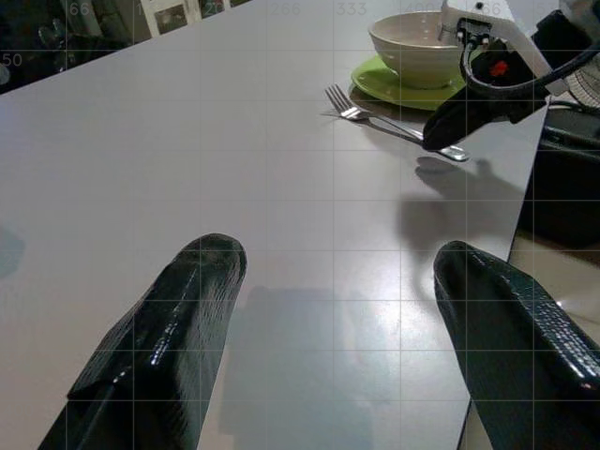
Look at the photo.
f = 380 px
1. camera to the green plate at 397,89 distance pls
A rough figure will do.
45 centimetres
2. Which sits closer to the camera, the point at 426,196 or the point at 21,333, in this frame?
The point at 21,333
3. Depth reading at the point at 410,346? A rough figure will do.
21 centimetres
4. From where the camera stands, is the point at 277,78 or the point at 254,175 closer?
The point at 254,175
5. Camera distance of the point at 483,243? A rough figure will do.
27 centimetres
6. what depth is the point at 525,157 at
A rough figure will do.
35 centimetres
